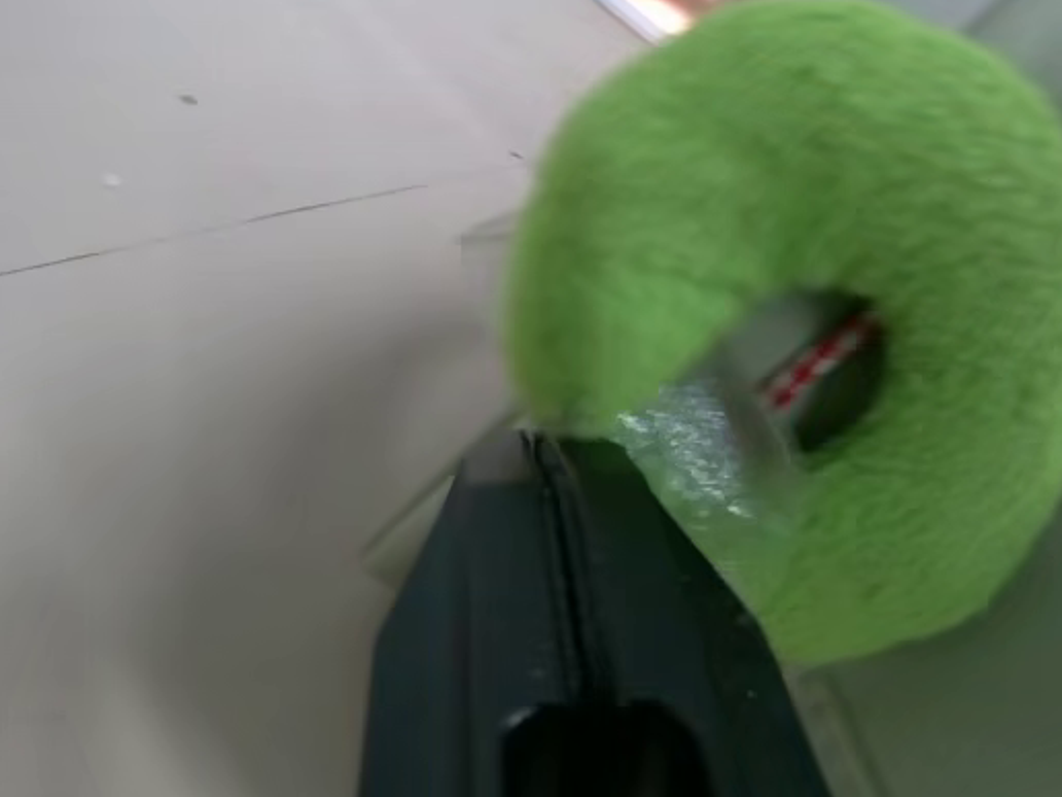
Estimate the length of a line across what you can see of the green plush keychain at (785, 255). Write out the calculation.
Actual size ≈ 7.3 cm
Opposite edges: (606, 83), (1052, 510)
Apparent size = sqrt((1052 - 606)^2 + (510 - 83)^2) = 617 px
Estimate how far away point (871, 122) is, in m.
0.082
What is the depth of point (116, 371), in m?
0.177
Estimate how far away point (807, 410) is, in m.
0.100
